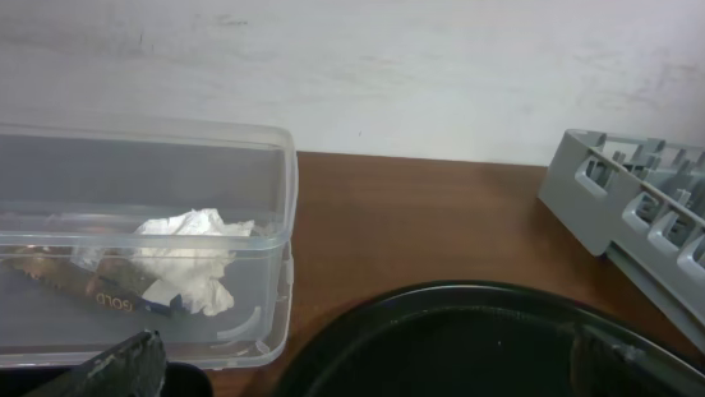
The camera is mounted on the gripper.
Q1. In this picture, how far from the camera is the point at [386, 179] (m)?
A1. 0.585 m or so.

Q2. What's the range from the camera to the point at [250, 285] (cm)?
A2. Depth: 26.9 cm.

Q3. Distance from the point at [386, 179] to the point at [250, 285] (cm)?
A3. Somewhere around 34.6 cm.

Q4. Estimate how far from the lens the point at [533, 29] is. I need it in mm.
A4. About 597 mm.

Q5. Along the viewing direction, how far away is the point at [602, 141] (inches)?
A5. That's 22.2 in.

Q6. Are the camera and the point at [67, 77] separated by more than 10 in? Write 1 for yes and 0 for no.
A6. 1

